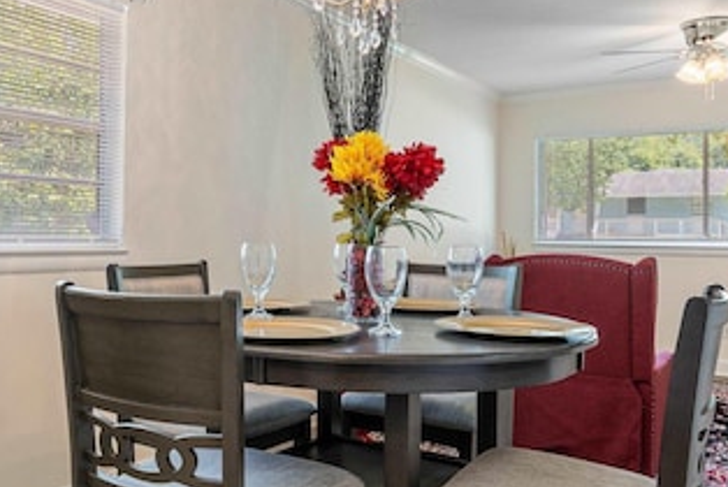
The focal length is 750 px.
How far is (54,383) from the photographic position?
2.72m

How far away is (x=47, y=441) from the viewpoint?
269cm

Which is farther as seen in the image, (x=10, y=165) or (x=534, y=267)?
(x=534, y=267)

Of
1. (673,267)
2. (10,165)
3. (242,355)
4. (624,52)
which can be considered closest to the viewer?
(242,355)

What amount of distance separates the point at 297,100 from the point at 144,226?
1413 mm

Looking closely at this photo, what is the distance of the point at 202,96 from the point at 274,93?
2.01 ft

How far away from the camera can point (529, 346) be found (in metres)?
1.66

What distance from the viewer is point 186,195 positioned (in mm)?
3355

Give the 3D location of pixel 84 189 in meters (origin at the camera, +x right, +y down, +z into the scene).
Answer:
(-1.13, -0.22, 2.88)

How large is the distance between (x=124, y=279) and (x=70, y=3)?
127 cm

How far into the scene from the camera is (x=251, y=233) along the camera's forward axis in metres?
3.81

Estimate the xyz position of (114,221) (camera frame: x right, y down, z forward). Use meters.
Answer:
(-1.04, -0.09, 3.00)

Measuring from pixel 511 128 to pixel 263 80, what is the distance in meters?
4.15

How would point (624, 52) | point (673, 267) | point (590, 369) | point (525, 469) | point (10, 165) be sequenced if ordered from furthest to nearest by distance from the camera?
1. point (673, 267)
2. point (624, 52)
3. point (590, 369)
4. point (10, 165)
5. point (525, 469)

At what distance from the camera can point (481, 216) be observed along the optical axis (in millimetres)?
7262

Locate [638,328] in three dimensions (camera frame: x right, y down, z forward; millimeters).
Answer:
(1016, 317, 3036)

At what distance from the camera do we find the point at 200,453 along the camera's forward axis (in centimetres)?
172

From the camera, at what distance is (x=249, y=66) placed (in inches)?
149

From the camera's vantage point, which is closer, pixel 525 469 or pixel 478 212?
pixel 525 469

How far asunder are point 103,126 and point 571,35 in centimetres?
355

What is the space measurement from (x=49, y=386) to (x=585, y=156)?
574cm

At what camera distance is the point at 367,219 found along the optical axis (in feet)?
6.38

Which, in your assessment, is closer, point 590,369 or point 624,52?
point 590,369
